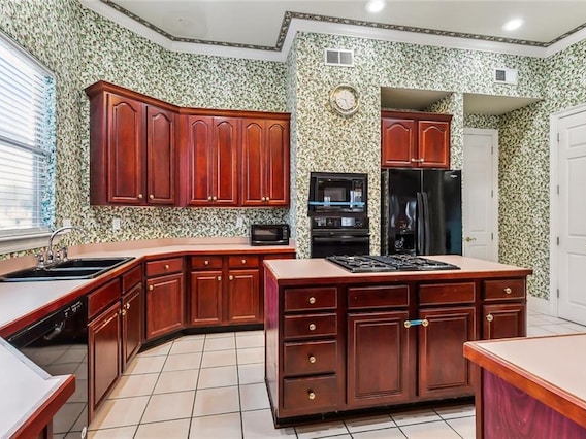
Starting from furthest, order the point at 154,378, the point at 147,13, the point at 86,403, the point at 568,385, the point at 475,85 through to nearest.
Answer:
1. the point at 475,85
2. the point at 147,13
3. the point at 154,378
4. the point at 86,403
5. the point at 568,385

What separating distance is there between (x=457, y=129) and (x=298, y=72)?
208cm

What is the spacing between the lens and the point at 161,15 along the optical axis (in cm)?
338

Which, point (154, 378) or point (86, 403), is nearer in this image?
point (86, 403)

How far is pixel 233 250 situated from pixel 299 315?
1.72 m

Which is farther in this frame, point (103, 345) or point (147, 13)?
point (147, 13)

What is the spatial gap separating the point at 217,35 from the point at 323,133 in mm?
1777

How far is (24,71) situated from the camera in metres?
2.25

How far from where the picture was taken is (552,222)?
418 cm

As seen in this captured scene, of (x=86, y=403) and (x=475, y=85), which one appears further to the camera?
(x=475, y=85)

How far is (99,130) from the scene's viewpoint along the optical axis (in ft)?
9.69

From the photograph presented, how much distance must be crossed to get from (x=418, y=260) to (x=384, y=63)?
8.28 ft

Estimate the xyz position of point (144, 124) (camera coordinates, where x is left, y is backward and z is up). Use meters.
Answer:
(1.55, -3.24, 1.00)

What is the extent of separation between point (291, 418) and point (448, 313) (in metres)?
1.20

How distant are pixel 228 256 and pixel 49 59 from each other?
92.6 inches

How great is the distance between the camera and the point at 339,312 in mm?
1941

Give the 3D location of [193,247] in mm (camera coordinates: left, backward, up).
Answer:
(1152, -3592, -328)

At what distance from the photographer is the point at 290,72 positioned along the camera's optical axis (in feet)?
12.8

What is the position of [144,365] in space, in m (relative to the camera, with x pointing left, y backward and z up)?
(1.31, -2.72, -1.29)

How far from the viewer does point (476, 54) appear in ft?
13.3

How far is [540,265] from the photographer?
4383 millimetres

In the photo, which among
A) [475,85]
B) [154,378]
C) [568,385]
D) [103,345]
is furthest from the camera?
[475,85]

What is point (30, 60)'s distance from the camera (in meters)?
2.26
